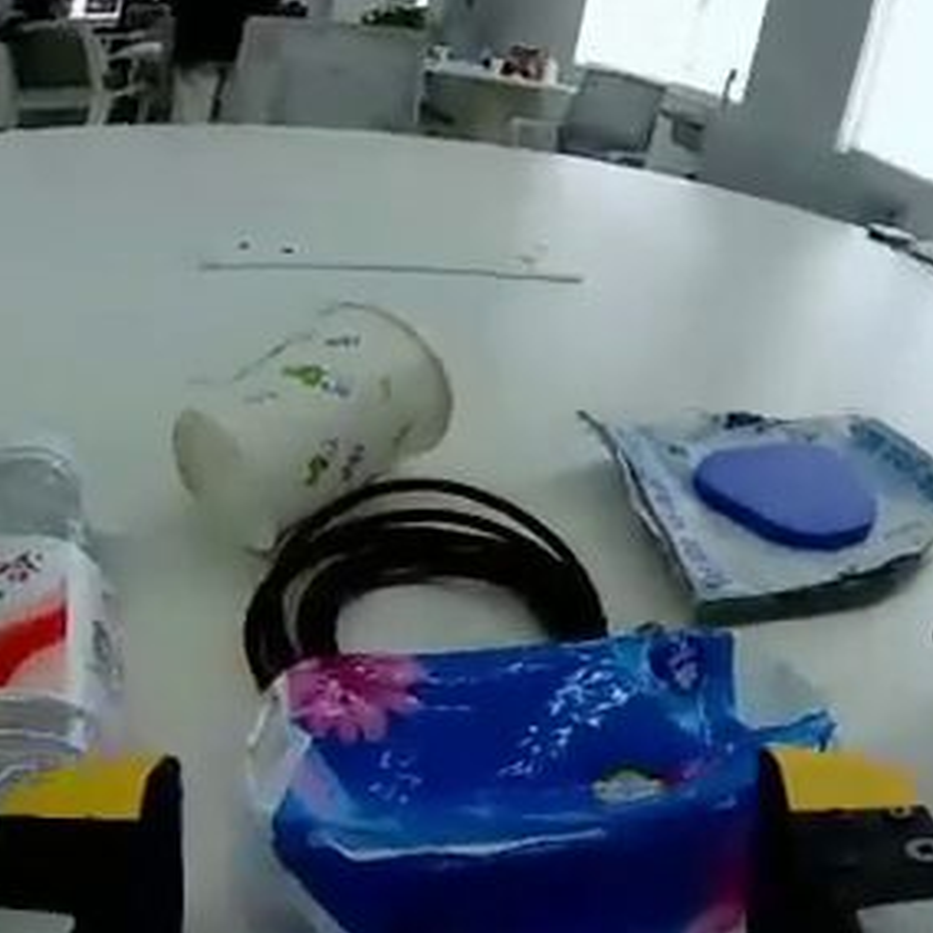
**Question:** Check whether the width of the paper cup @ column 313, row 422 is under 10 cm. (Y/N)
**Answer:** Y

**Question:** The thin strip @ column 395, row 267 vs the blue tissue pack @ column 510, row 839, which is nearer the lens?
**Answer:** It's the blue tissue pack.

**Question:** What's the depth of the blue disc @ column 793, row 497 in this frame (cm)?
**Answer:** About 29.6 cm from the camera.

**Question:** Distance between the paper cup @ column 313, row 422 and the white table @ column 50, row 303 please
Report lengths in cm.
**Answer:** My estimate is 26.0 cm.

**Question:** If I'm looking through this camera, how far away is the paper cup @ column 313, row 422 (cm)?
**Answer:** The camera is 21.4 cm from the paper cup @ column 313, row 422.

